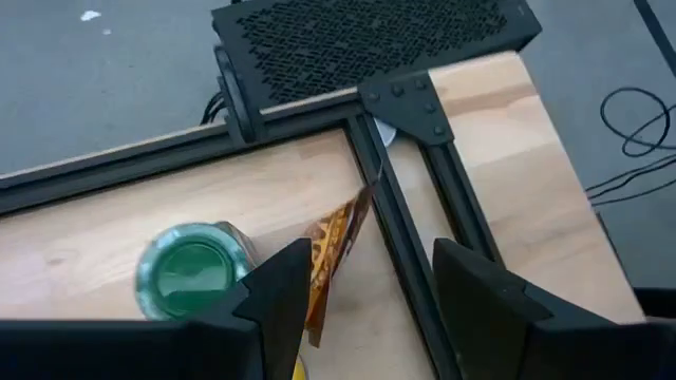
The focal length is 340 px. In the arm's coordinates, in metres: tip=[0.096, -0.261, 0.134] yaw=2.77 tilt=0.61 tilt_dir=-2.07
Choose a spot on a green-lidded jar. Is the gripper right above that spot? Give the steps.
Green-lidded jar: at (192, 273)
Where the gripper would land: (336, 265)
Offset right in the image ≈ -0.068 m
Offset up in the image ≈ -0.007 m
Image right, in the arm's axes = (cos(yaw), sin(yaw)) = (cos(2.77), sin(2.77)) = (-0.932, 0.363)
Image up, in the arm's axes = (-sin(yaw), cos(yaw)) = (-0.363, -0.932)
Move = offset right × image right + offset up × image up = -0.068 × (-0.932, 0.363) + (-0.007) × (-0.363, -0.932) = (0.066, -0.018) m
Target = tip + move = (0.096, -0.261) + (0.066, -0.018) = (0.162, -0.279) m
Distance to move = √(0.066² + (-0.018)²) = 0.068 m
Lined up (within 0.02 m)? 0.068 ≥ 0.02, so no
